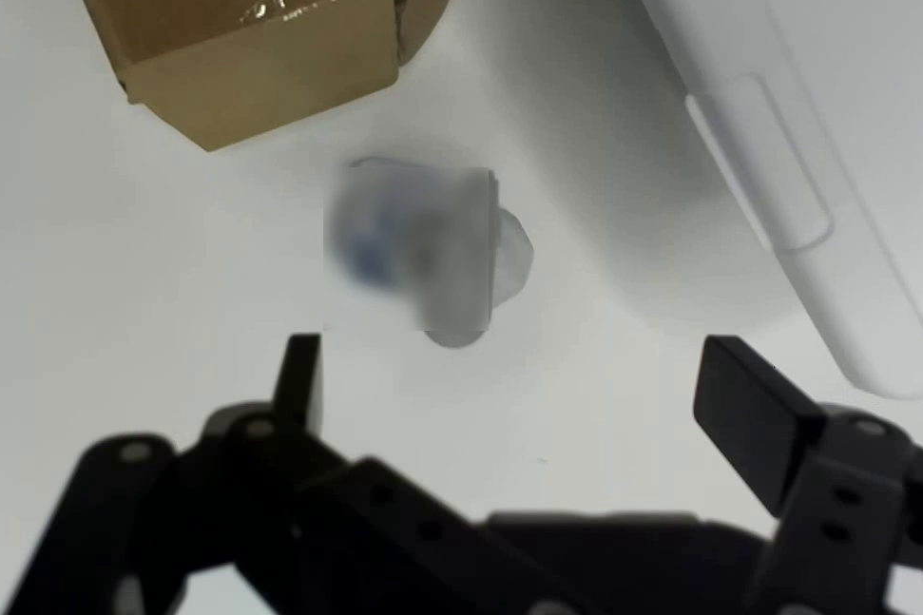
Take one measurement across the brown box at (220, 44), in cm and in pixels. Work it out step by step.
Real span ≈ 12.7 cm
Edges: (103, 44), (421, 44)
Span in the image = 421 - 103 = 318 px
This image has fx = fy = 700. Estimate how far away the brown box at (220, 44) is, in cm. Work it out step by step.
Depth = focal length · real span / span in the image = 700 · 12.7 / 318 = 28.0 cm
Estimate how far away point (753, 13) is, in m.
0.210
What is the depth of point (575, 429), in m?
0.376
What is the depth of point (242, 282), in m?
0.344
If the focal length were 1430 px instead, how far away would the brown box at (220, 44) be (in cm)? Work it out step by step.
Depth = focal length · real span / span in the image = 1430 · 12.7 / 318 = 57.1 cm
